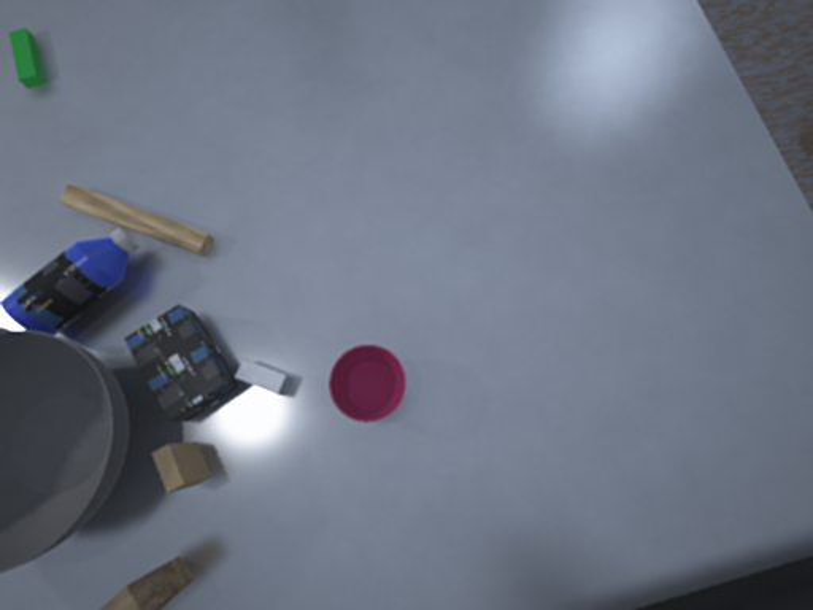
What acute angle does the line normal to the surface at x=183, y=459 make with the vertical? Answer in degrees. 89°
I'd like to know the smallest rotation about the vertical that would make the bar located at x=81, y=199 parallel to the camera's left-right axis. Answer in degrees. 20°
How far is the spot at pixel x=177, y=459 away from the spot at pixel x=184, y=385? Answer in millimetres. 73 millimetres
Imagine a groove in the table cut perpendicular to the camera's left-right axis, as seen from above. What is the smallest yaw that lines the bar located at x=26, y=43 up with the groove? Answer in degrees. 21°
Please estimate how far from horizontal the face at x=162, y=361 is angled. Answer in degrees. 0°
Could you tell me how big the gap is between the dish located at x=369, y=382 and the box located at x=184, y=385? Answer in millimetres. 105 millimetres
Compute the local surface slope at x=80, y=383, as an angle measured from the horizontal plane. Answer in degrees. 34°
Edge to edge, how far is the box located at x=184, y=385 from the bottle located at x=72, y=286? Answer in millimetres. 69 millimetres
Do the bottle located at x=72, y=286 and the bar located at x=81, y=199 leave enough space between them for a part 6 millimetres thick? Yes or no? yes
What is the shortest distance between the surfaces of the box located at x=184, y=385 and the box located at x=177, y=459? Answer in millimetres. 24 millimetres
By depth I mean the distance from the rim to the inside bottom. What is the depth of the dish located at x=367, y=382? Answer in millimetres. 32 millimetres
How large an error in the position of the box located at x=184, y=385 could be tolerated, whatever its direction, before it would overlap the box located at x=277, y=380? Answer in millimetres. 6 millimetres
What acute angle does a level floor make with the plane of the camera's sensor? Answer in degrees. 15°
